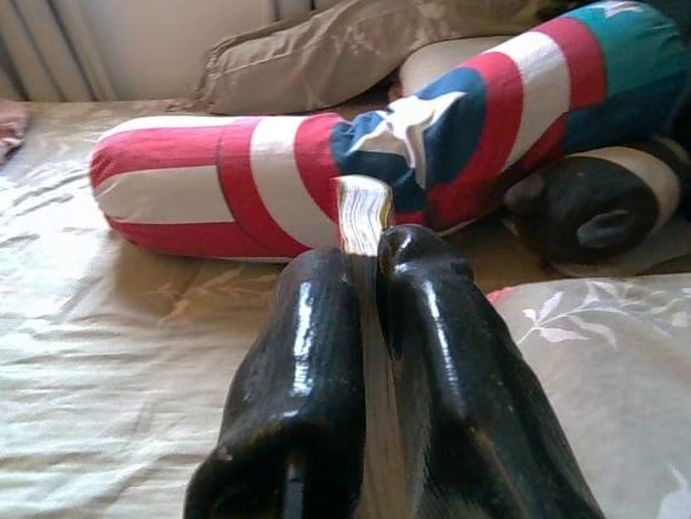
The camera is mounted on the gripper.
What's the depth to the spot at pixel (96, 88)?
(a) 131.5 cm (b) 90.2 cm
a

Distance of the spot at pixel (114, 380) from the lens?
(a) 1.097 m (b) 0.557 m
b

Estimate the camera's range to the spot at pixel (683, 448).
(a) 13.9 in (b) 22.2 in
a

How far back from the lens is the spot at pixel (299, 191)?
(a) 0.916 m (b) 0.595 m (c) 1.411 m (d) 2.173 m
b

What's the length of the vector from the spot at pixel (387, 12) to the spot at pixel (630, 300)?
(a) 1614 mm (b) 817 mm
b

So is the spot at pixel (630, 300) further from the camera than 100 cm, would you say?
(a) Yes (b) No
b

